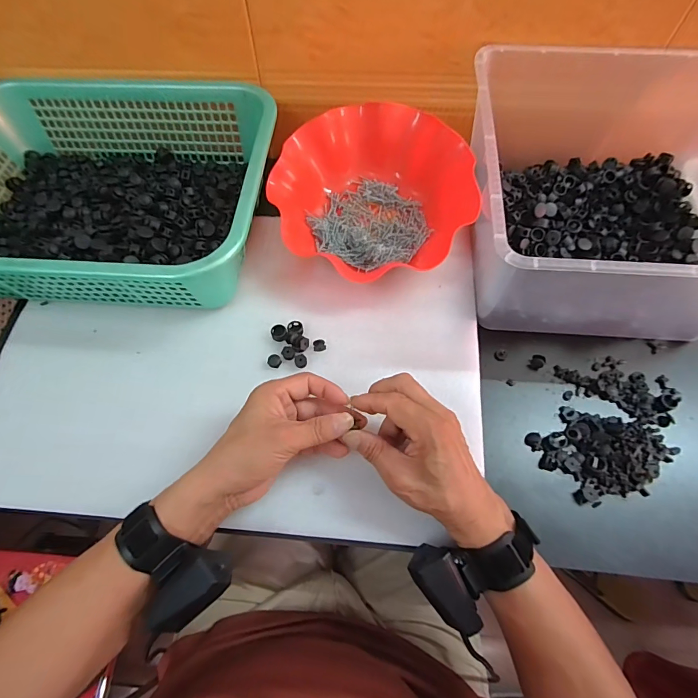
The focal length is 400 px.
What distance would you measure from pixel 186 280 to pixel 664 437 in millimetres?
494

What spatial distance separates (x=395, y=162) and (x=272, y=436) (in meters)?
0.38

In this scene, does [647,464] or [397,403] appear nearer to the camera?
[397,403]

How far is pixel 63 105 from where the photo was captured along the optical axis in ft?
1.74

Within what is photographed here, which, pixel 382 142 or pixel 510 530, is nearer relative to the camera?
pixel 510 530

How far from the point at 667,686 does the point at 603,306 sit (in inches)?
35.37

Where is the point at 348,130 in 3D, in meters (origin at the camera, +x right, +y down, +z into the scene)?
(-0.002, -0.264, 0.501)

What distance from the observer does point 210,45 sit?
47.7 cm

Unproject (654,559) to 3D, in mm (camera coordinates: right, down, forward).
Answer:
(272, 188, 350)

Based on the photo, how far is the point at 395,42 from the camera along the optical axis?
474mm

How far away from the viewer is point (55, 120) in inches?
21.16

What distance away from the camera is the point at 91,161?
21.92 inches

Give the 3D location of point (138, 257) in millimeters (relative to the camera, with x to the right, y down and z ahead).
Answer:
(-226, -97, 426)

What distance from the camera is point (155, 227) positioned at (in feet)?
1.46

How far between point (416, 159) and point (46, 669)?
0.59 metres

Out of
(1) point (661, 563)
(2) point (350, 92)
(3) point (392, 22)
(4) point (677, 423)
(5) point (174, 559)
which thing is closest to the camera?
(5) point (174, 559)

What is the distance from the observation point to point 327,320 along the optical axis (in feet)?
1.48

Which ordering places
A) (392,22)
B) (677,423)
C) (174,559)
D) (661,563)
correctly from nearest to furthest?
(174,559) → (661,563) → (677,423) → (392,22)

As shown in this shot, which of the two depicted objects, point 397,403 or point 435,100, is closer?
point 397,403

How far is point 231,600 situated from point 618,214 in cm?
66.9

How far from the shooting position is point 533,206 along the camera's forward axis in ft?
1.60

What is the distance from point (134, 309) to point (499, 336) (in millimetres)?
412

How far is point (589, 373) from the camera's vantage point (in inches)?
16.96
